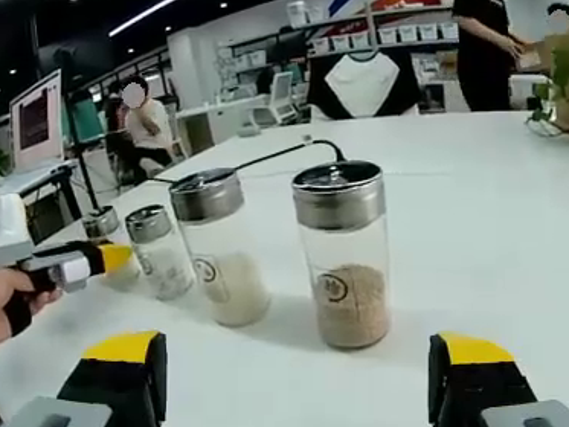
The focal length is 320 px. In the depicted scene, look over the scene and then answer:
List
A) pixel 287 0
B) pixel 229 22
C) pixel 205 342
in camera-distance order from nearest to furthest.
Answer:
pixel 205 342
pixel 287 0
pixel 229 22

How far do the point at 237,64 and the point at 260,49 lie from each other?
1.753 feet

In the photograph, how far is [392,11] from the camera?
12.687 ft

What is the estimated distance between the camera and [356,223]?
170 millimetres

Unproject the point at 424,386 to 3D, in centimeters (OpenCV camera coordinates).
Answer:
(8.4, 10.8, 16.4)

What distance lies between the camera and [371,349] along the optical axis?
0.671 ft

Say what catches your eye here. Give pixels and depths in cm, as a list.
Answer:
- brown-filled bottle (342, 256): 17.8 cm

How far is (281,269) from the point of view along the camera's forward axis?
323 mm

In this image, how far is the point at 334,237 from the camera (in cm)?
17.3

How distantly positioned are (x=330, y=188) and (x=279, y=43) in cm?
394.4

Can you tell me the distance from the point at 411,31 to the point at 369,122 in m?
3.966

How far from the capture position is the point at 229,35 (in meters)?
5.120

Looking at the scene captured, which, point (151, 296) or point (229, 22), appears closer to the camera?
point (151, 296)

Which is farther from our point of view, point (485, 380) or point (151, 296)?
point (151, 296)

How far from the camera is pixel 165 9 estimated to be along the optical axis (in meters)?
4.639

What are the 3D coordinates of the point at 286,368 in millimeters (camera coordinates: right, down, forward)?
(0, 108, 205)

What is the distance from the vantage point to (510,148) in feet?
1.700

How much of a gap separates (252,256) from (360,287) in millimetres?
93
